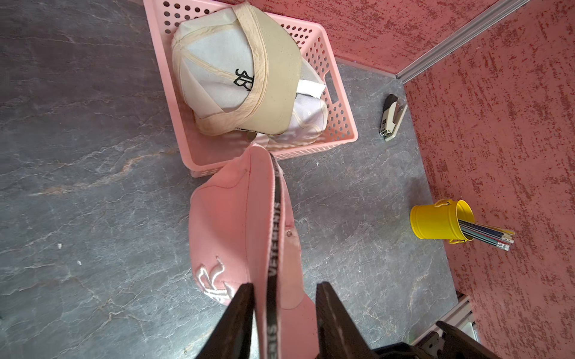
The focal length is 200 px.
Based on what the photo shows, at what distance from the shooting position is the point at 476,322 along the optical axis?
0.63 metres

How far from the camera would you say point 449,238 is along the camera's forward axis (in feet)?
1.72

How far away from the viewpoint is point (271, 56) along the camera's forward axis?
369 mm

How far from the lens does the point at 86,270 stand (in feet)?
0.83

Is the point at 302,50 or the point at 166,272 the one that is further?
the point at 302,50

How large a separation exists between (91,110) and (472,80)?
0.91 metres

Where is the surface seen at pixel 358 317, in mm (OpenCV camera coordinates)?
(155, 279, 431)

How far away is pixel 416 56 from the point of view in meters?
0.69

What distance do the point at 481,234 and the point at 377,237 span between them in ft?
0.78

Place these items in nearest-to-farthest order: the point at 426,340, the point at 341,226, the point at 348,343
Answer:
1. the point at 348,343
2. the point at 341,226
3. the point at 426,340

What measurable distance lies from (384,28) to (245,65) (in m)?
0.42

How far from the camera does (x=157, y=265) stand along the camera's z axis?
0.947 feet

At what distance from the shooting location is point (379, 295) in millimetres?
473

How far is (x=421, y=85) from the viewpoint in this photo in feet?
2.36

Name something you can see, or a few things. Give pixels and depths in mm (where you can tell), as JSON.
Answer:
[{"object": "beige-and-white cap", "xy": [267, 62], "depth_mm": 371}, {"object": "pink fabric baseball cap", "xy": [227, 223]}, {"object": "pink perforated plastic basket", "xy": [339, 118], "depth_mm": 451}, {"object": "white embroidered logo", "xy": [214, 277]}]

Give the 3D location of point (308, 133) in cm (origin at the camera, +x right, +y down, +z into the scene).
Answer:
(5.0, -8.8, 42.7)

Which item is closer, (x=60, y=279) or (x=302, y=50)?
(x=60, y=279)

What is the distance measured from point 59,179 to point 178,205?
141mm
